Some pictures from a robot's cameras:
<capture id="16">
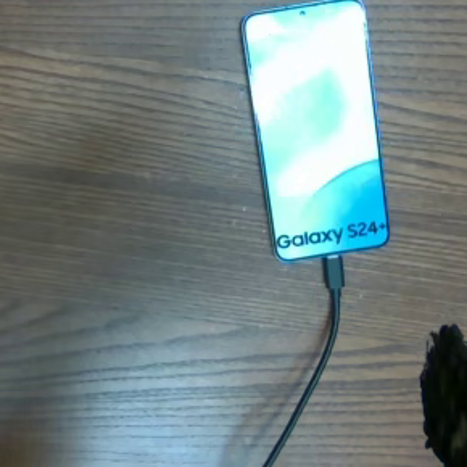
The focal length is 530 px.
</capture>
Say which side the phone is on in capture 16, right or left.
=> right
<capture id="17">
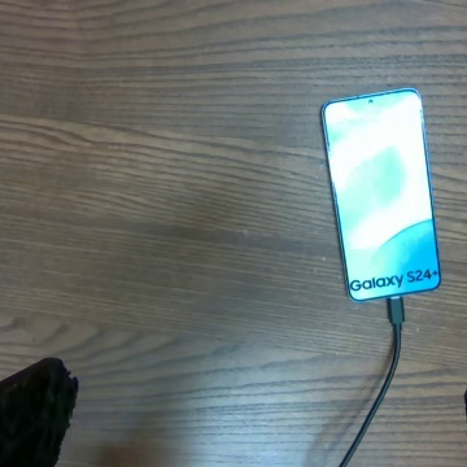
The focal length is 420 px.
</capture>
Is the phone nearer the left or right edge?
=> right
